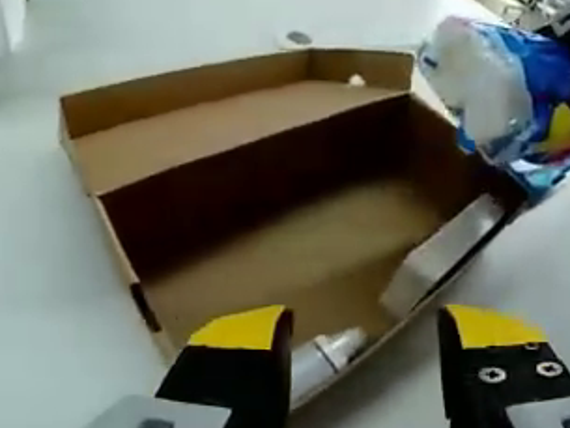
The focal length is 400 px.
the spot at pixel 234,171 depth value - 279 mm.
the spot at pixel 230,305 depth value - 285 mm.
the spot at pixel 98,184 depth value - 234 mm.
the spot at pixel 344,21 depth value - 630 mm.
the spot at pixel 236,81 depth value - 409 mm.
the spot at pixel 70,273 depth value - 274 mm.
